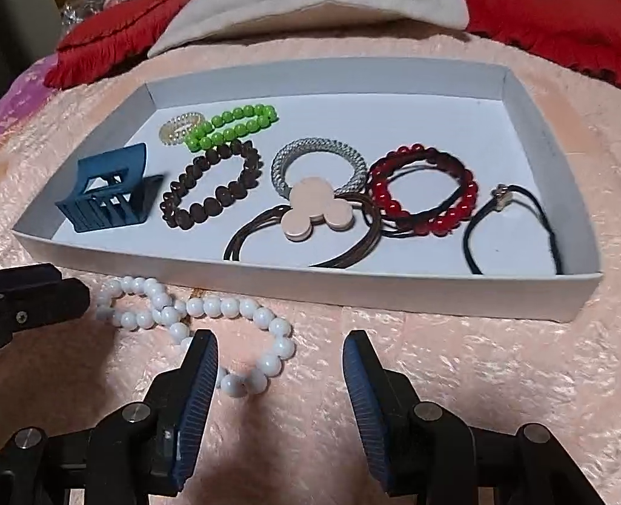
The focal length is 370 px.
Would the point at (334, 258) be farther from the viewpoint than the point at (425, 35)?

no

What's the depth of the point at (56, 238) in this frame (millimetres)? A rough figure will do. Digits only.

228

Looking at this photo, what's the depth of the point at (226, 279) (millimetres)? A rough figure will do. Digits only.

163

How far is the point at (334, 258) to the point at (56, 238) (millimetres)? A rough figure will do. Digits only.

203

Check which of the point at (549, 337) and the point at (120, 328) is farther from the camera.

point at (120, 328)

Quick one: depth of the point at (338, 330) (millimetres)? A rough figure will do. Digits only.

158

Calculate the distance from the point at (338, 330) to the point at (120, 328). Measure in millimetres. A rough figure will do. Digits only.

110

